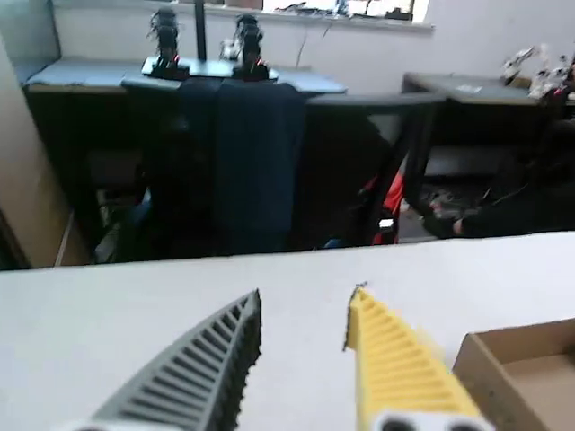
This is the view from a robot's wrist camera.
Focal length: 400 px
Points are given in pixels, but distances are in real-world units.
Pixel (85, 409) lies at a distance from pixel (515, 131) of about 2670 mm.
The camera sees pixel (271, 51) at a depth of 2304 mm.
Seen from the camera, pixel (279, 45) lies at a depth of 2298 mm.
Of pixel (195, 409) and pixel (85, 409), the more distant from the viewpoint is pixel (85, 409).
Of the pair pixel (349, 407) and pixel (19, 309), the one farther out is pixel (19, 309).
Pixel (515, 131) appears at a camera distance of 2437 mm.
A straight line from pixel (195, 409) to pixel (19, 309) would be 489 mm long.
The distance separating pixel (279, 45) and pixel (349, 407) is roughly 2244 mm.
